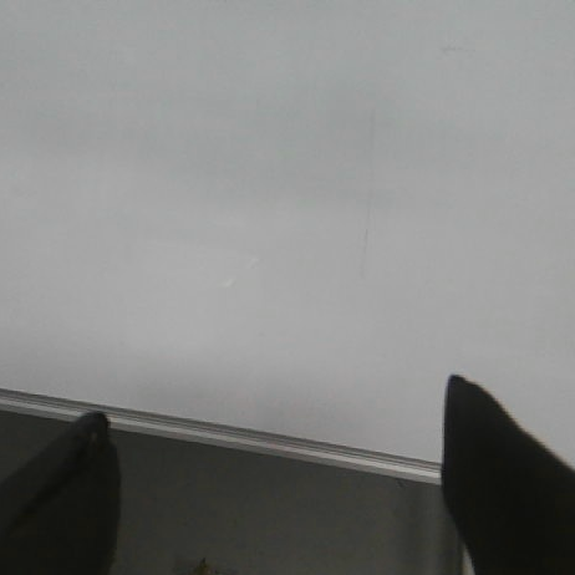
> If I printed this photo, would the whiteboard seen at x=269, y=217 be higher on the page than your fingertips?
yes
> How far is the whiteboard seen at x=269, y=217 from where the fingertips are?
approx. 8.2 in
